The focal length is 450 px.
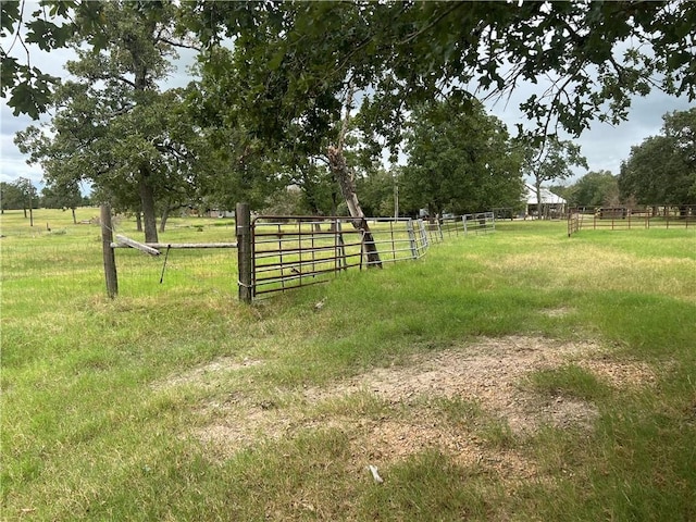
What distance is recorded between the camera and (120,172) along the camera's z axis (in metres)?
15.3

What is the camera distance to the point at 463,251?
14336 millimetres

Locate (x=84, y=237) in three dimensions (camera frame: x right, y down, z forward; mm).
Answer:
(-18094, -1604, 30891)

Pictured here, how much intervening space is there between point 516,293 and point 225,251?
42.7ft

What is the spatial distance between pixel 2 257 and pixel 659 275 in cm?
1974

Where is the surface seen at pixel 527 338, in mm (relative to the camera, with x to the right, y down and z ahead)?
(1947, 841, 4871)

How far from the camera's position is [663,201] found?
4059 centimetres

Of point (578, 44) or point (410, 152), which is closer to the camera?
point (578, 44)

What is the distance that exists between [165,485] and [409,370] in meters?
2.24

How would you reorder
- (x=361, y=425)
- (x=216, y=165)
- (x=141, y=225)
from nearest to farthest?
(x=361, y=425), (x=216, y=165), (x=141, y=225)

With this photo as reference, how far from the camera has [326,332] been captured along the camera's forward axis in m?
5.43

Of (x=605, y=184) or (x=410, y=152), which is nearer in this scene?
(x=410, y=152)

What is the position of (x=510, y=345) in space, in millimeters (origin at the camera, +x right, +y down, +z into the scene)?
(1683, 872, 4660)

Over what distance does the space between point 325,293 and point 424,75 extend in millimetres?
4475

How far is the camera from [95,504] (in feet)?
7.77

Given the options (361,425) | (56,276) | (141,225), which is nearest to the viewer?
(361,425)

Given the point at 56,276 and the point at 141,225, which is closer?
the point at 56,276

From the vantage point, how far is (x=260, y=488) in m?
2.40

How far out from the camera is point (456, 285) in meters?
7.81

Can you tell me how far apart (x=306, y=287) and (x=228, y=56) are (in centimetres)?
494

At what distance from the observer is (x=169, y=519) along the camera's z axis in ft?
7.25

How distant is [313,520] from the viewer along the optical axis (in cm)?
217

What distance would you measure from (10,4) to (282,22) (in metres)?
1.24
